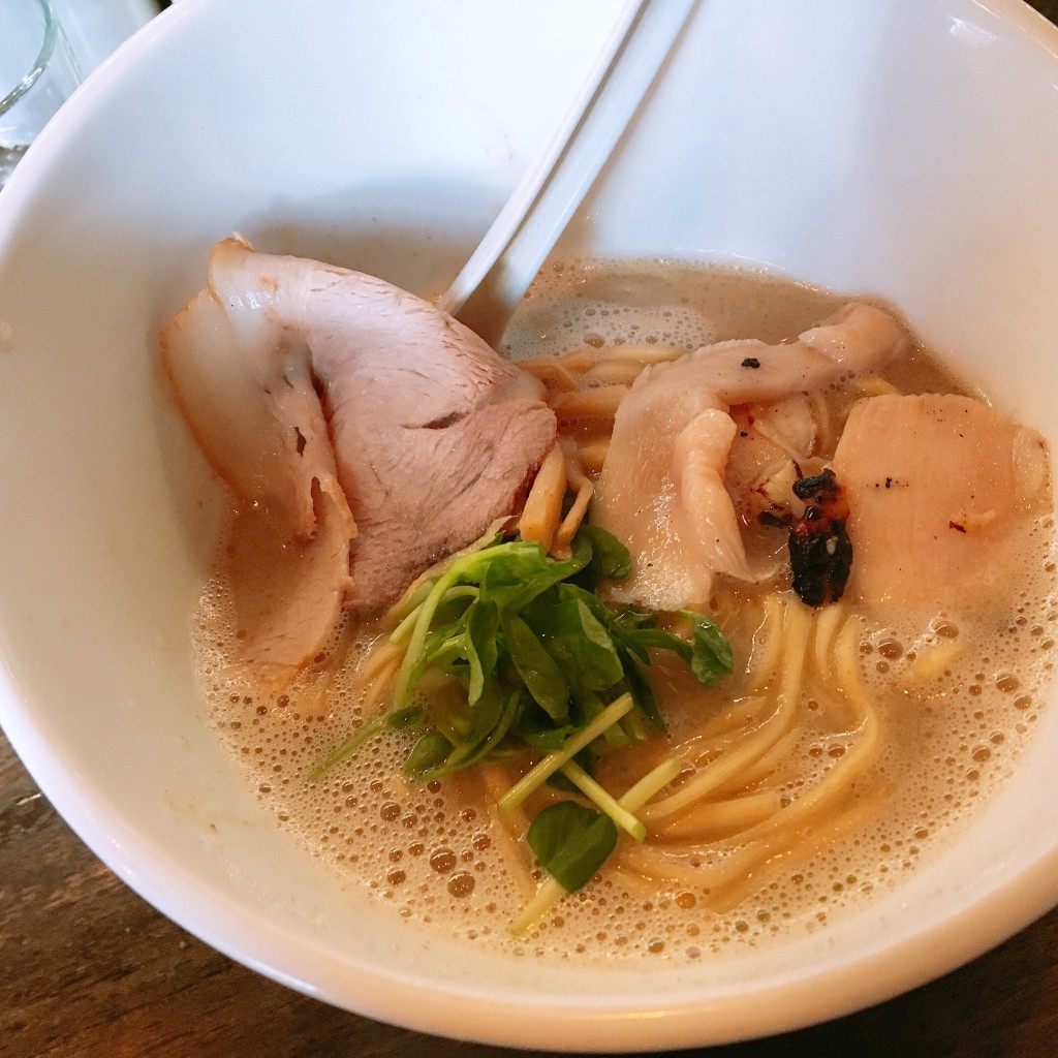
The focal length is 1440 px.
please estimate depth for the green stem at column 564, row 753
Report lengths in metres. Answer: 0.227 metres
Give me the depth of the grilled chicken piece at column 698, row 445. Report lengths in metres. Answer: 0.253 metres
What's the distance to the chicken chashu slice at column 342, row 436 from the camera position? Report lengths in metres. Answer: 0.265 metres
Camera distance of the burnt black garnish at column 820, row 540? Report lengths in metres. Answer: 0.249 metres
When you look at this photo, can you tell me which of the two, the pea shoot leaf at column 571, row 842 or pixel column 429, row 449, is positioned farther away from the camera that took it? Answer: pixel column 429, row 449
How far is pixel column 423, row 699 from where the picture was taken? Report lengths in metres. Answer: 0.241 metres
Identify whichever of pixel column 432, row 383 and pixel column 42, row 360 lies farther from the camera. Answer: pixel column 432, row 383
